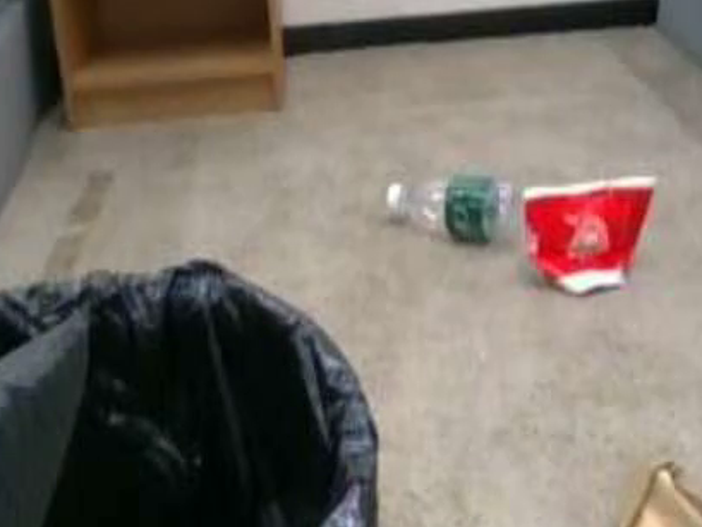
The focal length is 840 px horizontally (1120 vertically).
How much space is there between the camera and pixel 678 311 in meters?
0.955

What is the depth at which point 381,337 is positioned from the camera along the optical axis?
936 millimetres

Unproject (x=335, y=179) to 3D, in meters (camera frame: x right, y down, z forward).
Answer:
(-0.024, -0.095, 1.312)

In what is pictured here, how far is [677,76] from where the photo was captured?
1.628m

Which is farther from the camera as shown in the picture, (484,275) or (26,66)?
(26,66)

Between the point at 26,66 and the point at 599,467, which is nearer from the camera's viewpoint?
the point at 599,467

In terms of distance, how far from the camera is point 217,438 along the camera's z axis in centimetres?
40.6

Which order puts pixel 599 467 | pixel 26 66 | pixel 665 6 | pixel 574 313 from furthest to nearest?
pixel 665 6 > pixel 26 66 > pixel 574 313 > pixel 599 467

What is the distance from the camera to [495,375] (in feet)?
2.858

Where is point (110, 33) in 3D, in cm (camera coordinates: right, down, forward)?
(-50.7, -36.1, 180.5)

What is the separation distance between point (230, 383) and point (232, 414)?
0.039 ft

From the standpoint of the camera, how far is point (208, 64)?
1602 mm

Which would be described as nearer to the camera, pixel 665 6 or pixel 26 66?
pixel 26 66

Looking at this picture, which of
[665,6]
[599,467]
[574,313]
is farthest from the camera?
[665,6]

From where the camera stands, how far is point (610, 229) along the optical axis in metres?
1.004

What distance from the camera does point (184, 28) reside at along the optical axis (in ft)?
5.986

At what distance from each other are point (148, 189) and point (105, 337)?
3.078 feet

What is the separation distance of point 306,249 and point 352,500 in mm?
856

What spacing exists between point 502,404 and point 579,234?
0.806 feet

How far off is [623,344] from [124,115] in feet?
3.325

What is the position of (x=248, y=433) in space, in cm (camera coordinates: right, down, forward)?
(-4.9, 6.1, 39.5)

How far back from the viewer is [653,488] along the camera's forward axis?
637 mm

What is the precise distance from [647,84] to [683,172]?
1.206ft
